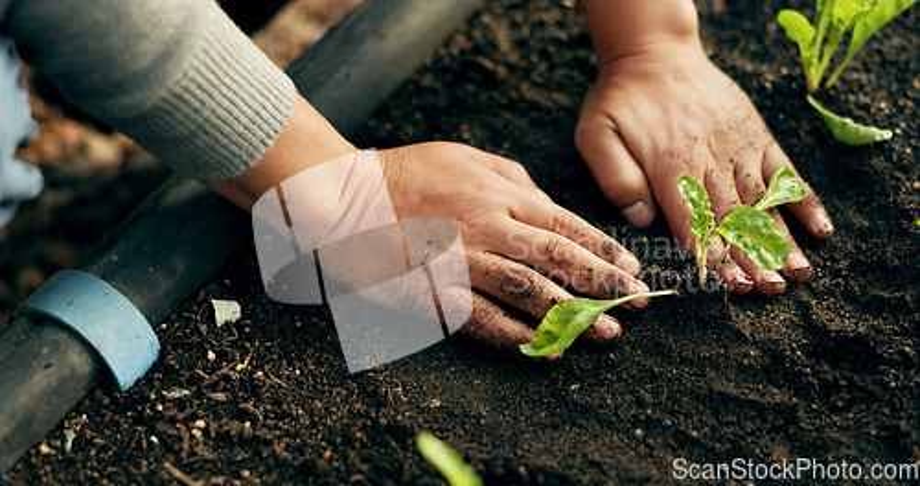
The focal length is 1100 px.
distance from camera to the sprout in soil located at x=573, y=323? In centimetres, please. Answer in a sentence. The sprout in soil located at x=573, y=323 lies at roughly 55.2 centimetres from the camera.
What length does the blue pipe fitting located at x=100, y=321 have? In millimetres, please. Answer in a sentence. From one end to the other, the blue pipe fitting located at x=100, y=321 is roughly 70 millimetres.
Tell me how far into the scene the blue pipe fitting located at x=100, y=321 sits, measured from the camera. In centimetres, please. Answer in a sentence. The distance from the camera to the blue pipe fitting located at x=100, y=321 is 57.5 centimetres.
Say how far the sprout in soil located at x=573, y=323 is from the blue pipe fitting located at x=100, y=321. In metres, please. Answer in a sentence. The Euclidean distance from the sprout in soil located at x=573, y=323 to the blue pipe fitting located at x=100, y=321 measures 0.245 metres.
